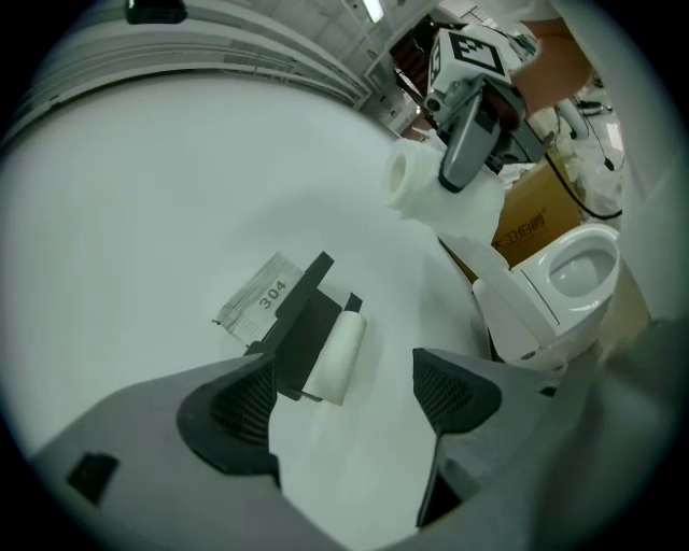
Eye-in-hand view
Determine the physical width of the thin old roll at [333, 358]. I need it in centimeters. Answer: 4.0
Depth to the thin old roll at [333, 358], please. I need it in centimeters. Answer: 15.9
